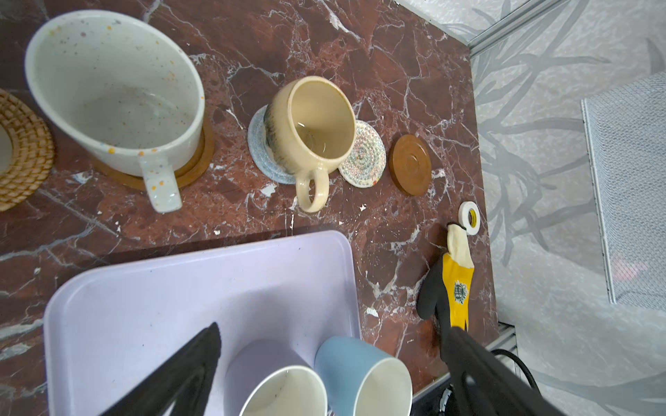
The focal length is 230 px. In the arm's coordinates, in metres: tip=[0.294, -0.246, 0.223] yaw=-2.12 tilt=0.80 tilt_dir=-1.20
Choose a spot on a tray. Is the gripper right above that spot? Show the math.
Tray: at (276, 289)
Going straight down, the gripper lands at: (232, 277)
Error right in the picture: about 0.052 m
Error up in the picture: about -0.018 m
Picture right, in the arm's axes = (cos(yaw), sin(yaw)) = (cos(-2.12), sin(-2.12)) = (-0.522, -0.853)
Picture up, in the arm's axes = (-sin(yaw), cos(yaw)) = (0.853, -0.522)
Move = error right * picture right + error up * picture up = 0.052 * (-0.522, -0.853) + (-0.018) * (0.853, -0.522) = (-0.042, -0.035) m
Goal = tip + move = (0.294, -0.246) + (-0.042, -0.035) = (0.252, -0.281) m
Length of the move = sqrt((-0.042)^2 + (-0.035)^2) = 0.055 m
Lined up (within 0.02 m)? 0.055 >= 0.02, so no
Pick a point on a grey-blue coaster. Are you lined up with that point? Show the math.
Grey-blue coaster: at (255, 143)
Going straight down, the gripper lands at: (232, 277)
Error right in the picture: about 0.018 m
Error up in the picture: about 0.153 m
Picture right, in the arm's axes = (cos(yaw), sin(yaw)) = (cos(-2.12), sin(-2.12)) = (-0.522, -0.853)
Picture up, in the arm's axes = (-sin(yaw), cos(yaw)) = (0.853, -0.522)
Move = error right * picture right + error up * picture up = 0.018 * (-0.522, -0.853) + 0.153 * (0.853, -0.522) = (0.121, -0.095) m
Goal = tip + move = (0.294, -0.246) + (0.121, -0.095) = (0.415, -0.341) m
Length of the move = sqrt(0.121^2 + (-0.095)^2) = 0.154 m
Lined up (within 0.02 m)? 0.154 >= 0.02, so no
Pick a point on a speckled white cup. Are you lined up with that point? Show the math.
Speckled white cup: at (114, 81)
Going straight down, the gripper lands at: (232, 277)
Error right in the picture: about -0.111 m
Error up in the picture: about 0.168 m
Picture right, in the arm's axes = (cos(yaw), sin(yaw)) = (cos(-2.12), sin(-2.12)) = (-0.522, -0.853)
Picture up, in the arm's axes = (-sin(yaw), cos(yaw)) = (0.853, -0.522)
Move = error right * picture right + error up * picture up = -0.111 * (-0.522, -0.853) + 0.168 * (0.853, -0.522) = (0.201, 0.007) m
Goal = tip + move = (0.294, -0.246) + (0.201, 0.007) = (0.495, -0.239) m
Length of the move = sqrt(0.201^2 + 0.007^2) = 0.201 m
Lined up (within 0.02 m)? 0.201 >= 0.02, so no
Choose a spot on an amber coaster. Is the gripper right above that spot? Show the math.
Amber coaster: at (410, 166)
Going straight down, the gripper lands at: (232, 277)
Error right in the picture: about 0.307 m
Error up in the picture: about 0.169 m
Picture right, in the arm's axes = (cos(yaw), sin(yaw)) = (cos(-2.12), sin(-2.12)) = (-0.522, -0.853)
Picture up, in the arm's axes = (-sin(yaw), cos(yaw)) = (0.853, -0.522)
Move = error right * picture right + error up * picture up = 0.307 * (-0.522, -0.853) + 0.169 * (0.853, -0.522) = (-0.016, -0.350) m
Goal = tip + move = (0.294, -0.246) + (-0.016, -0.350) = (0.278, -0.596) m
Length of the move = sqrt((-0.016)^2 + (-0.350)^2) = 0.350 m
Lined up (within 0.02 m)? 0.350 >= 0.02, so no
